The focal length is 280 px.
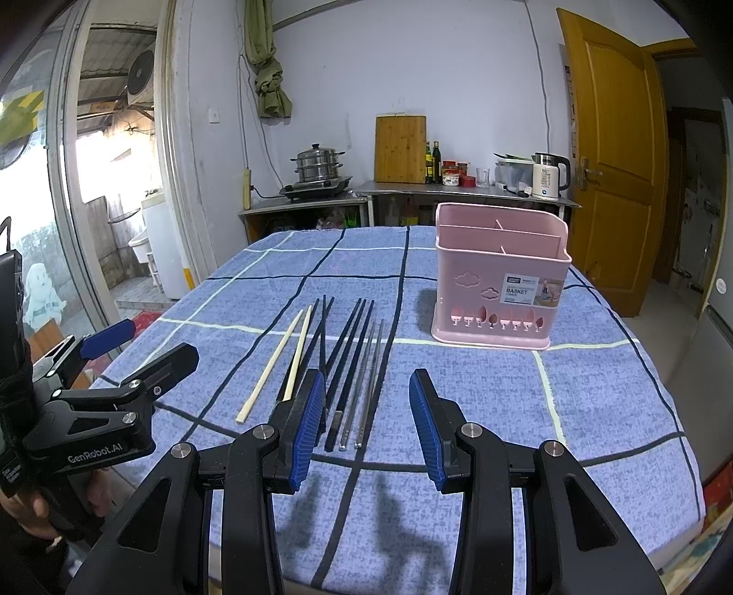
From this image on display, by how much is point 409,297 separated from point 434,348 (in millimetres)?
117

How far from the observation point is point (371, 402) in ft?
0.80

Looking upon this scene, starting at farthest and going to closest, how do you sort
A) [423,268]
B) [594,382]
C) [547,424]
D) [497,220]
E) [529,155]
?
[529,155]
[423,268]
[497,220]
[594,382]
[547,424]

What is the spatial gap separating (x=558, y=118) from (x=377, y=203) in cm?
136.4

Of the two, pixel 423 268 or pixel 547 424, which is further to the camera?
pixel 423 268

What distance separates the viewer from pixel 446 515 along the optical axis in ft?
0.48

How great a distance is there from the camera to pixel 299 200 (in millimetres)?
1389

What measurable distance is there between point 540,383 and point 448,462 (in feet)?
0.75

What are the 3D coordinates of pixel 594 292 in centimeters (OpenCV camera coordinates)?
(38.6, -2.7, 35.4)

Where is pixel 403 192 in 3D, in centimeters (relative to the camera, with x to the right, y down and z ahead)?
(18.9, -55.6, 126.3)

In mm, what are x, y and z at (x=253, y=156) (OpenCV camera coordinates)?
(-668, -917, 1434)

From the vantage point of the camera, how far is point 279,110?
1456 millimetres

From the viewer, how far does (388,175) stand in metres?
1.59

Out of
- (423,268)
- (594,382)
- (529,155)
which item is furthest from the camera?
(529,155)

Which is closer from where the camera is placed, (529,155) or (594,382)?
(594,382)

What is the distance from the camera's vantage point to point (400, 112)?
141.9 cm

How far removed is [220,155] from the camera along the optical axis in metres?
1.19

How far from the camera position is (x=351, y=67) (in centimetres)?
130.2

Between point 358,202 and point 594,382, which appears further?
point 358,202

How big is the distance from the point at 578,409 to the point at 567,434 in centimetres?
3.6

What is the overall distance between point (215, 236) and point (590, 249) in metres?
2.10

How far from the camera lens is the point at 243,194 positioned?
4.647 ft

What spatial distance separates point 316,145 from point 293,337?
4.656 ft
